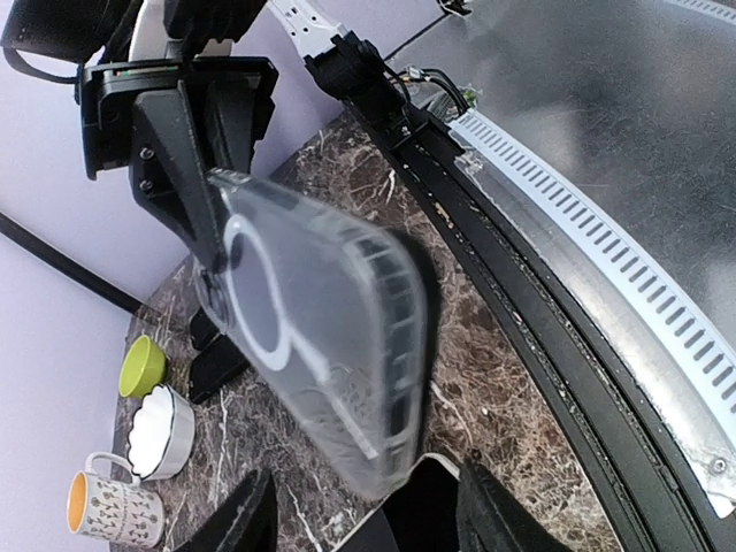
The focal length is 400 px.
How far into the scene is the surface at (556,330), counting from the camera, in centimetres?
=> It's about 26.4 centimetres away.
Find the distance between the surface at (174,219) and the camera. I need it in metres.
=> Roughly 0.164 metres.
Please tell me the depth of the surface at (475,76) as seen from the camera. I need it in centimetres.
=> Approximately 48.3 centimetres.
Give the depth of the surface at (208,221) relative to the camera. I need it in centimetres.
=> Around 14.3 centimetres.
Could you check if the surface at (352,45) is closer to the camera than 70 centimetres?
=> yes
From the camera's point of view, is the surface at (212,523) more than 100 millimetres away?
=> no
